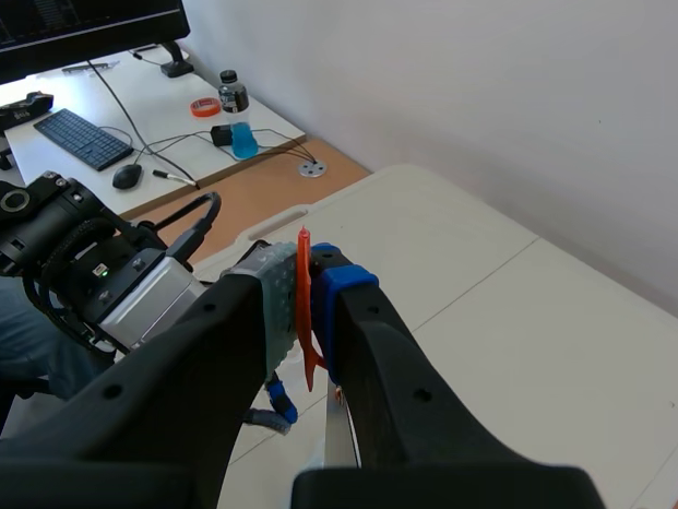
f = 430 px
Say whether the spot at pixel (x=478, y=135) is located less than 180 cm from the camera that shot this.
Yes.

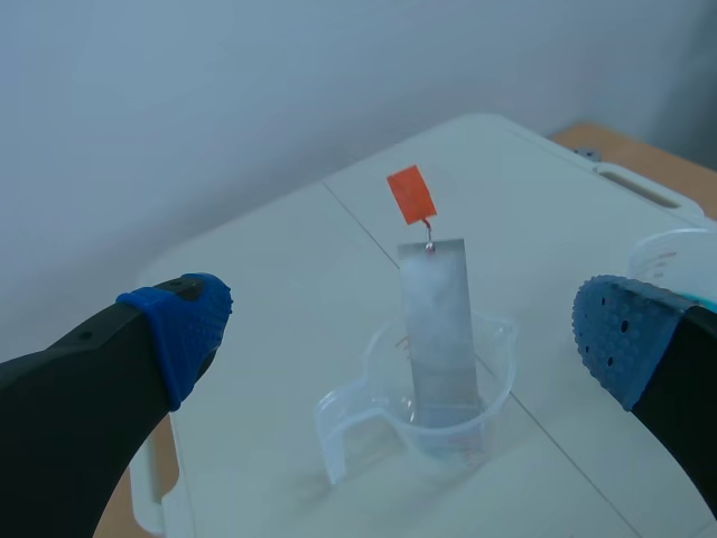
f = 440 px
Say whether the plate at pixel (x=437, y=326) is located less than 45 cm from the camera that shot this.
Yes.

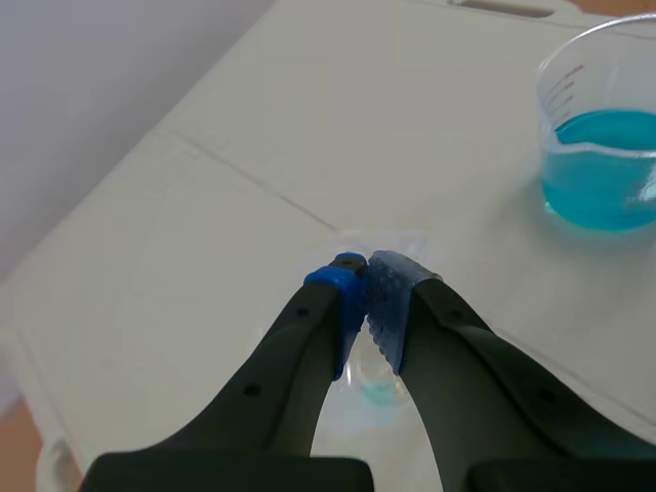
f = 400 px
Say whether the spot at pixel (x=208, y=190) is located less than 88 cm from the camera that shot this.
Yes.

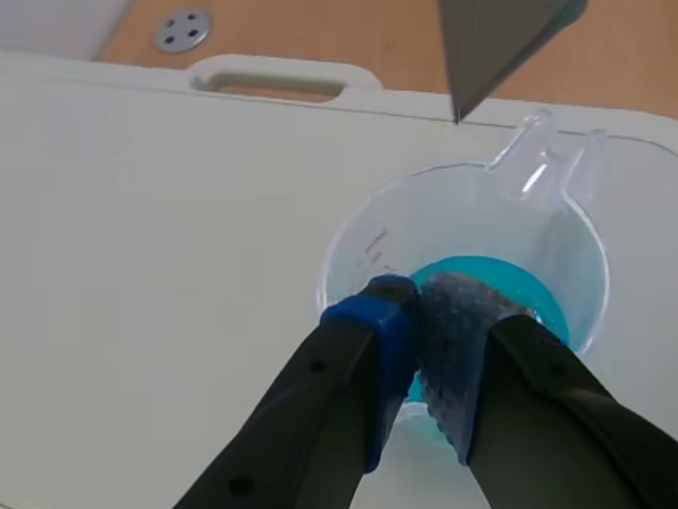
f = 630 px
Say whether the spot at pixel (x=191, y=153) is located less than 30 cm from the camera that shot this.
No.

